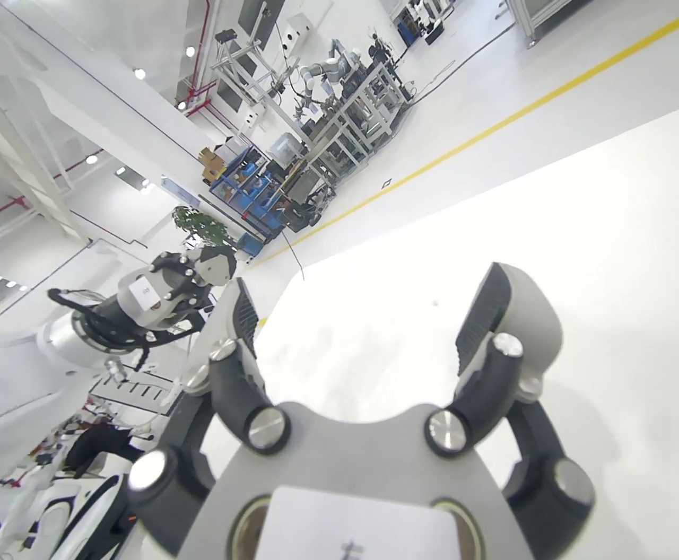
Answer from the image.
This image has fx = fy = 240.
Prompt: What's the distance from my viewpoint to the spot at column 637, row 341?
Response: ~14.9 centimeters

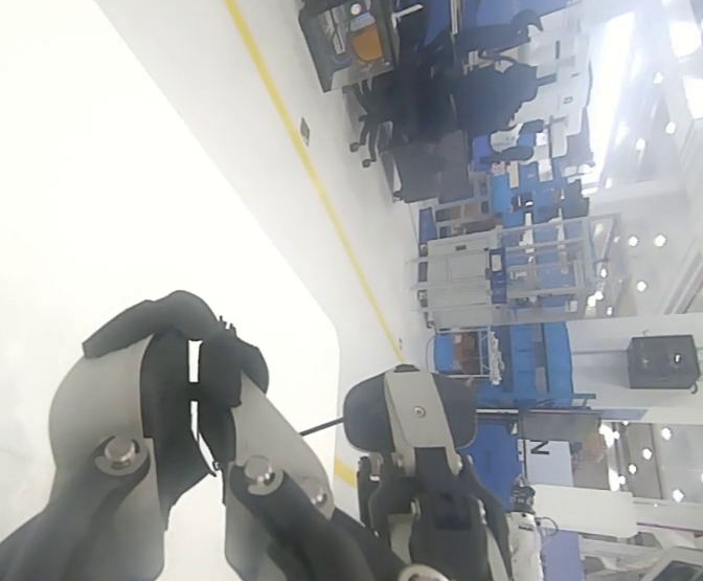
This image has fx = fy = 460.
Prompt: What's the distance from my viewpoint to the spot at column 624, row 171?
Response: ~743.2 centimeters

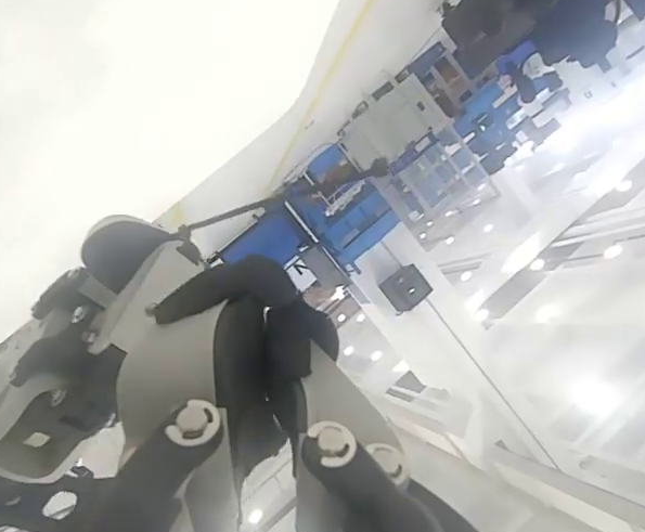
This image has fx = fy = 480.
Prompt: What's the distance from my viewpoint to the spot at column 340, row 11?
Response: ~271.6 centimeters

